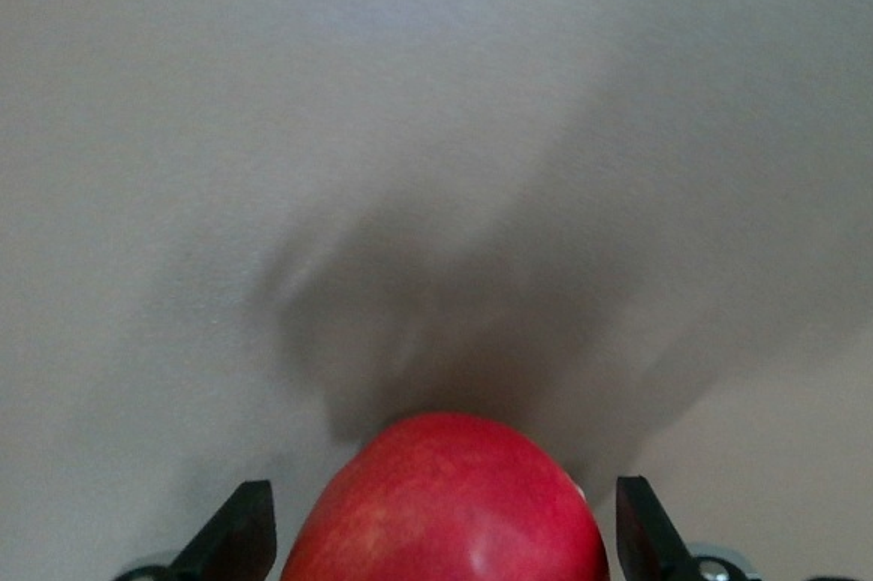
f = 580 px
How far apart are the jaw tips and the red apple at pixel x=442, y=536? About 53 mm
